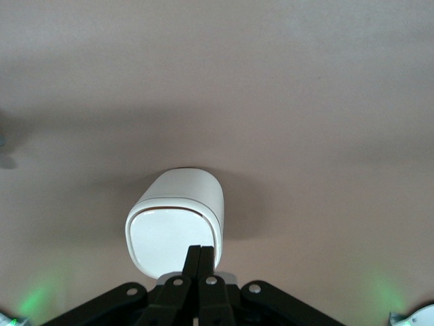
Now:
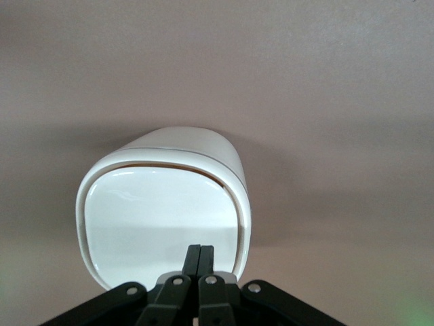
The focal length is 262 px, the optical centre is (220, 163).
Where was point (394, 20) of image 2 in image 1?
[306, 92]
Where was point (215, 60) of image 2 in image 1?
[196, 126]
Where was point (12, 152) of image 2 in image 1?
[77, 191]
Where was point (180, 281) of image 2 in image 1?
on the gripper
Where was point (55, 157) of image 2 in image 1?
[104, 192]
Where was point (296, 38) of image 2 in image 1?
[245, 108]
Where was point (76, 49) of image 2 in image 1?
[110, 128]
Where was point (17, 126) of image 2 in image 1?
[79, 176]
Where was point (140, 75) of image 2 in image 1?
[150, 139]
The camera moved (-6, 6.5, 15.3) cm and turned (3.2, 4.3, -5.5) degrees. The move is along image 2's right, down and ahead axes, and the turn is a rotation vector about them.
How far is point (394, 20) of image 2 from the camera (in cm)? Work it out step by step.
Same point in image 1: (306, 92)
Lens distortion: small
Corrected for the turn = (306, 92) rotated by (-3.2, -4.3, 5.5) degrees = (289, 116)
Disparity in x = 289 - 394 = -105 px
Pixels from centre = 289 - 220 = 69 px
Depth = (focal length · move right - pixels from centre · move ahead) / disparity = (262 · (-6) - 69 · 15.3) / (-105) = (-1572 - 1055.7) / (-105) = -2627.7 / (-105) = 25.0 cm
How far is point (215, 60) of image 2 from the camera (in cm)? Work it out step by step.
Same point in image 1: (196, 126)
Lens distortion: small
Corrected for the turn = (196, 126) rotated by (-3.2, -4.3, 5.5) degrees = (179, 137)
Disparity in y = 137 - 60 = 77 px
Pixels from centre = 137 - 163 = -26 px
Depth = (focal length · move down - pixels from centre · move ahead) / disparity = (262 · 6.5 - (-26) · 15.3) / 77 = (1703 - (-397.8)) / 77 = 2100.8 / 77 = 27.3 cm
